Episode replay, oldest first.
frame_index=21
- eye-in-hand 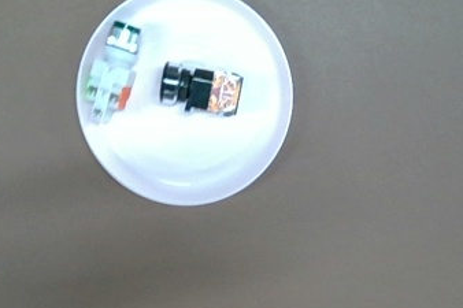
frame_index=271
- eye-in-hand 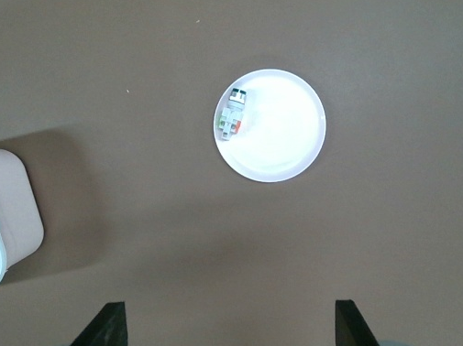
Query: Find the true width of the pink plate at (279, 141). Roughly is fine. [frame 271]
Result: 0.19 m or so.
